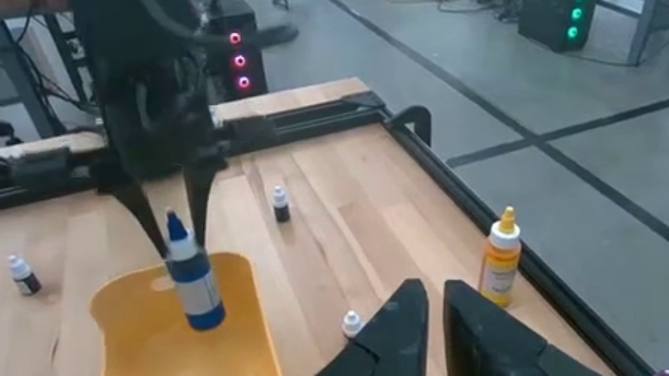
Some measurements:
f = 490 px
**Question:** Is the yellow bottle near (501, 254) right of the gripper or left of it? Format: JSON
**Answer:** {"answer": "right"}

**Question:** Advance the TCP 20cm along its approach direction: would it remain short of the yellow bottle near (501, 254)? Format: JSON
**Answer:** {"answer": true}

